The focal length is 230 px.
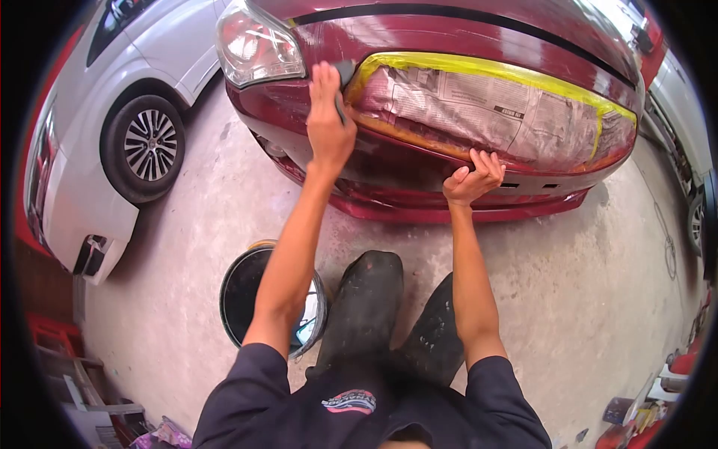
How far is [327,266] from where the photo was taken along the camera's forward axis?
0.898 meters

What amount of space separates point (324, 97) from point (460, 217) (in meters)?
0.349

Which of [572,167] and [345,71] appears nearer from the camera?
[345,71]

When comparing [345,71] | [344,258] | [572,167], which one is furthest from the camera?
[344,258]

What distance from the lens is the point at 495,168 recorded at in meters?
0.378

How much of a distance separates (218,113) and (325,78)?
5.272ft

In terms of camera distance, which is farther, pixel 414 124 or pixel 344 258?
pixel 344 258

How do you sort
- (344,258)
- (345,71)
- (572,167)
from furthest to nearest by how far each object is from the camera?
(344,258) > (572,167) > (345,71)

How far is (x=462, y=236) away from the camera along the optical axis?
0.433 m

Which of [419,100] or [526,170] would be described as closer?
[419,100]

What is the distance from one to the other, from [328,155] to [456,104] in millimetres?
221

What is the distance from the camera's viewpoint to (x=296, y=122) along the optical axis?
412 millimetres

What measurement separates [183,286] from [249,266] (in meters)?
0.710

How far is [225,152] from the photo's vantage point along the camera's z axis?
124.1 centimetres

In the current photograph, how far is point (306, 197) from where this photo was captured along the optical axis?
0.358m

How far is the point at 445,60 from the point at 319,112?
206 mm

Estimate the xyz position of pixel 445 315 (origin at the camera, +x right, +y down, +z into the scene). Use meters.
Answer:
(0.193, 0.208, 0.504)

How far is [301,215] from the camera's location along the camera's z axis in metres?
0.350

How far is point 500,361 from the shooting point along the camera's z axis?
0.243 m

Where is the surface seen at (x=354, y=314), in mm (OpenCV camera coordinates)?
(-23, 186, 483)

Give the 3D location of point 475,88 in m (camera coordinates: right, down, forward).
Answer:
(0.164, -0.210, 0.268)

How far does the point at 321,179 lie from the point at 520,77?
0.364 meters

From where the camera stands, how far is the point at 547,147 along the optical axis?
0.310 meters
